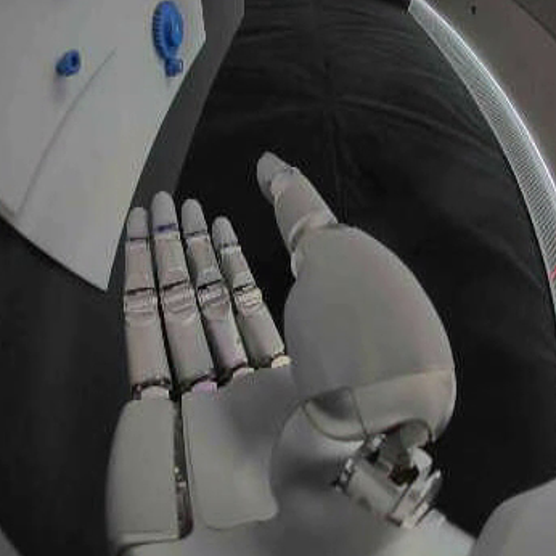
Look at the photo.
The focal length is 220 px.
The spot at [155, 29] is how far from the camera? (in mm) approx. 149 millimetres
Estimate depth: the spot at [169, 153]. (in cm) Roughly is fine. approx. 28 centimetres
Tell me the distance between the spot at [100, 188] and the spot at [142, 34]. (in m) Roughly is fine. approx. 0.14 metres
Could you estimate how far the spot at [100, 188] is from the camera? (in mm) approx. 144 millimetres
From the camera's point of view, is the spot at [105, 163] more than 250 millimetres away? no
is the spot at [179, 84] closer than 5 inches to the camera no
